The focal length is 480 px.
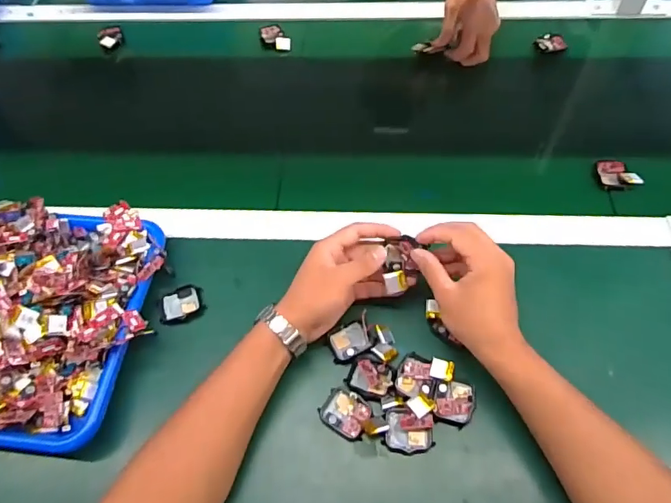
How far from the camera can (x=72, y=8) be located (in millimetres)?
875

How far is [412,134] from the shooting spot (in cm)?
120.8

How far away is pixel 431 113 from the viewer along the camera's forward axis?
1163 millimetres

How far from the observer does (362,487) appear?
425mm

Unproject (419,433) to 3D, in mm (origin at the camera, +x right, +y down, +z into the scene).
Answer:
(79, 169, 444)

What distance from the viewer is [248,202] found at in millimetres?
810

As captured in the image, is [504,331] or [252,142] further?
[252,142]

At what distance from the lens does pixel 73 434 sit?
0.439 metres

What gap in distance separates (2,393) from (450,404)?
0.413 m

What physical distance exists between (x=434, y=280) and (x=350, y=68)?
0.651 m

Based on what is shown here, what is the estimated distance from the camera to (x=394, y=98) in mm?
1171

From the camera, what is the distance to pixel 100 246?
52.1 cm

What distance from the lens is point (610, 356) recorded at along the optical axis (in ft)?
1.597

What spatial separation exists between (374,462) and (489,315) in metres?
0.169

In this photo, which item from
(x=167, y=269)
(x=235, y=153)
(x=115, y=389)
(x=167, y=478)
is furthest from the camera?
(x=235, y=153)

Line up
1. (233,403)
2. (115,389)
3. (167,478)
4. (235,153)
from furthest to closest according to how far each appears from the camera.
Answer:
(235,153) → (115,389) → (233,403) → (167,478)

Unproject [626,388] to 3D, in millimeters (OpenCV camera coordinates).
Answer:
(292, 137, 473)

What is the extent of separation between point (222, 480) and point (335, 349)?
153 mm

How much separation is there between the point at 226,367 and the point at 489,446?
0.247m

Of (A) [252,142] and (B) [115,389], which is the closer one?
(B) [115,389]

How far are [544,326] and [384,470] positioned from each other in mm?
241

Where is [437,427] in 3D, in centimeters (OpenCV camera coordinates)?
(9.4, 16.3, 44.2)
